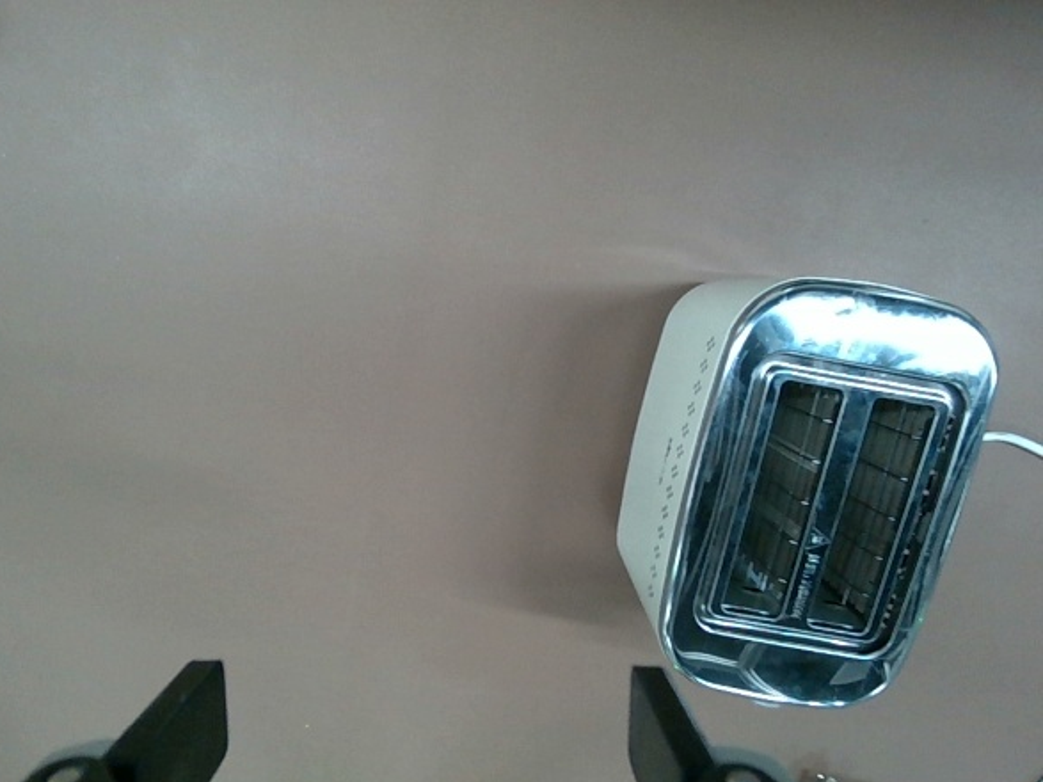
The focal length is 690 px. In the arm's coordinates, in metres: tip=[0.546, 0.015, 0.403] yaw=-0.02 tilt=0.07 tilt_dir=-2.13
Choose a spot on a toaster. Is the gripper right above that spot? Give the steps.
Toaster: pixel (812, 489)
Spot straight below the gripper: (479, 414)
Gap right in the image ≈ 0.196 m
Gap up in the image ≈ -0.017 m
Image right, in the arm's axes = (cos(yaw), sin(yaw)) = (cos(-0.02), sin(-0.02)) = (1.000, -0.020)
Image up, in the arm's axes = (-sin(yaw), cos(yaw)) = (0.020, 1.000)
Move = gap right × image right + gap up × image up = 0.196 × (1.000, -0.020) + (-0.017) × (0.020, 1.000) = (0.196, -0.021) m
New position = tip + move = (0.546, 0.015) + (0.196, -0.021) = (0.742, -0.006) m
Length of the move = √(0.196² + (-0.021)²) = 0.197 m
Lined up (within 0.02 m)? 0.197 ≥ 0.02, so no
